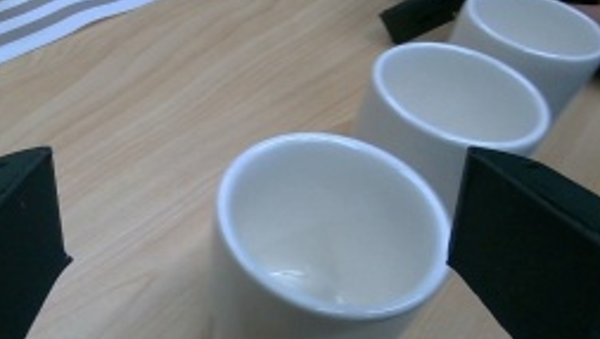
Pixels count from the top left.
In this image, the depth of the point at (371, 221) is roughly 17.1 centimeters.
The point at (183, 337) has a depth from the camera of 17.7 centimeters.
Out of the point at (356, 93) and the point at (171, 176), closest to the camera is the point at (171, 176).
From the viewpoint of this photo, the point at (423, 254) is 15.2 centimeters away.
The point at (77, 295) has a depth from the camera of 17.9 centimeters.
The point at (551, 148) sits 30.6 centimeters from the camera.
